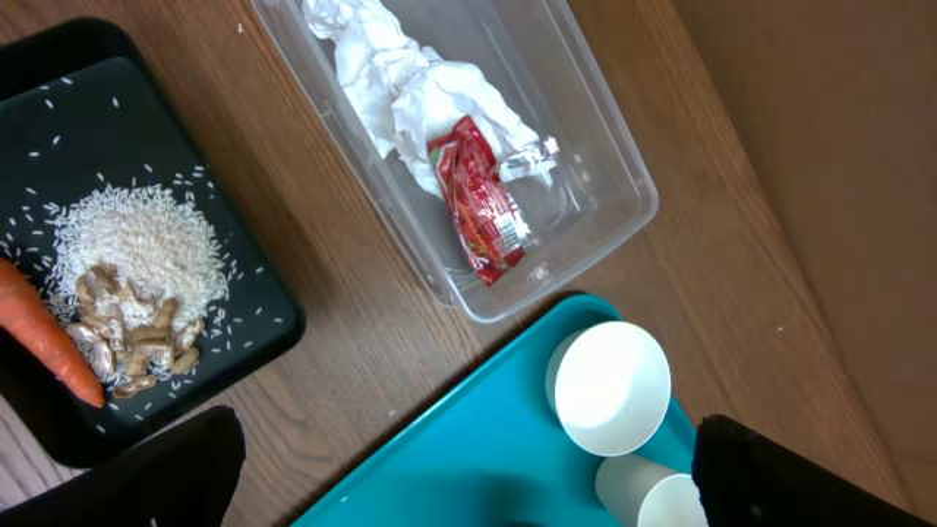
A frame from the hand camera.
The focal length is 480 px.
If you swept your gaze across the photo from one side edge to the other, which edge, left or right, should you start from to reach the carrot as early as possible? left
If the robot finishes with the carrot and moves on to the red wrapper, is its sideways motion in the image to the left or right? right
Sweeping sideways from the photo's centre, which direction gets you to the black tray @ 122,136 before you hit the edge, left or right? left
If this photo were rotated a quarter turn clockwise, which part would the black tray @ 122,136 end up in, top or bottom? top
